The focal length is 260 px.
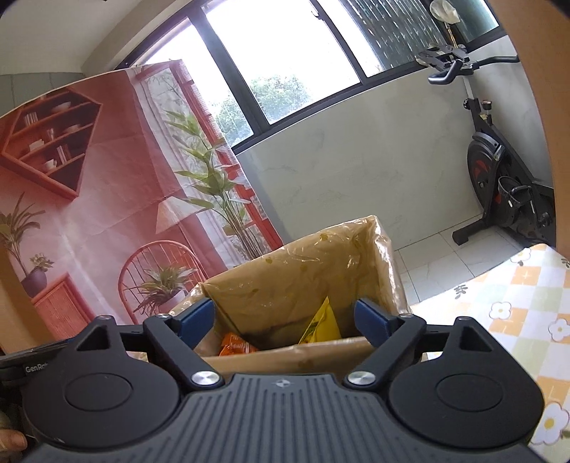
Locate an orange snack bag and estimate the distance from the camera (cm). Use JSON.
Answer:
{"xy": [234, 345], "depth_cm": 35.2}

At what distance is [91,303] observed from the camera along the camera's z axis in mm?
785

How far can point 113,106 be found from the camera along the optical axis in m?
0.92

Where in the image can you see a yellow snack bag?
(322,322)

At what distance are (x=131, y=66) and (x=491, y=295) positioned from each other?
2.47 metres

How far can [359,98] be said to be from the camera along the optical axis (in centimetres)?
128.1

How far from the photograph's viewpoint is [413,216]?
1454 mm

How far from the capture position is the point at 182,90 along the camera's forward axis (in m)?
1.19

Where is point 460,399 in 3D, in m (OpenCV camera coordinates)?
(0.041, 0.037, 0.042)

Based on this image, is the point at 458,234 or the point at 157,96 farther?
the point at 458,234

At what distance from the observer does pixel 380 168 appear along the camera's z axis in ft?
4.59

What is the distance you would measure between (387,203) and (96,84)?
1678 mm

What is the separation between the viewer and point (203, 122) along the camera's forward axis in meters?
1.26

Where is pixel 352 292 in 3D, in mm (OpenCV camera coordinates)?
(89, 70, 325)

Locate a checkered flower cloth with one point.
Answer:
[516, 303]

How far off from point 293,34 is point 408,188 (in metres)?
1.20

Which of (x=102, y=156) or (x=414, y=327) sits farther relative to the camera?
(x=102, y=156)

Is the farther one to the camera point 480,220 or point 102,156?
point 480,220

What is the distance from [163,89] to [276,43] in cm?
78.4

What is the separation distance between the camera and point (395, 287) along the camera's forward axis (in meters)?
0.16
